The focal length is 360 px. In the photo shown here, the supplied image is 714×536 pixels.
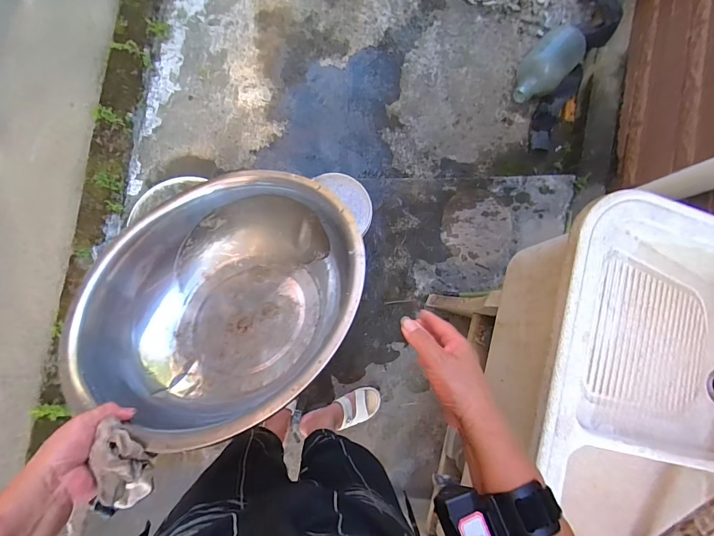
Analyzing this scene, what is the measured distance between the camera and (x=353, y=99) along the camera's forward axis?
1.398m

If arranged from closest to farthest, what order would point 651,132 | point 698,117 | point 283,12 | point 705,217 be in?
1. point 705,217
2. point 698,117
3. point 651,132
4. point 283,12

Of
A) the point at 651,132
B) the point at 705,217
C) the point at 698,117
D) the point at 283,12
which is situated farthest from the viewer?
the point at 283,12

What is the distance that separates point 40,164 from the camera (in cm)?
122.7

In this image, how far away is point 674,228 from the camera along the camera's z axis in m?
0.542

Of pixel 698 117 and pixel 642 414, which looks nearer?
pixel 642 414

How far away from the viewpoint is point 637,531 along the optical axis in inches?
27.73

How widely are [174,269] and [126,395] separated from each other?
8.51 inches

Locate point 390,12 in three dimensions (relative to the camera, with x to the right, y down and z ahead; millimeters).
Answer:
(137, -1036, 1470)

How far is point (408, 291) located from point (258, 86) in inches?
37.05

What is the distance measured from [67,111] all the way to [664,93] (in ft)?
6.799

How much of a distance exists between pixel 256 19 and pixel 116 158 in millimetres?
739

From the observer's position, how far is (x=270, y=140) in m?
1.328

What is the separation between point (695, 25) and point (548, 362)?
1.429 m

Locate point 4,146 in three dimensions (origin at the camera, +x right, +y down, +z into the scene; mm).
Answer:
(-1202, -414, 1238)

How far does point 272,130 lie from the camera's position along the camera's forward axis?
4.373ft

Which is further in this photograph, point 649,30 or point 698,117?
point 649,30

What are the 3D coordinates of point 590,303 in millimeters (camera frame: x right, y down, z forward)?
(331, 50, 515)

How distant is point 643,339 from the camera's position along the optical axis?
1.944ft

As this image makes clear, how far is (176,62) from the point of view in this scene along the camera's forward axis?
132.6 cm

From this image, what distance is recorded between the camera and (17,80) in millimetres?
1260

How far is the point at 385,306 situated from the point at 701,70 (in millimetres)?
1236

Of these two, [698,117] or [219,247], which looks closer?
[219,247]
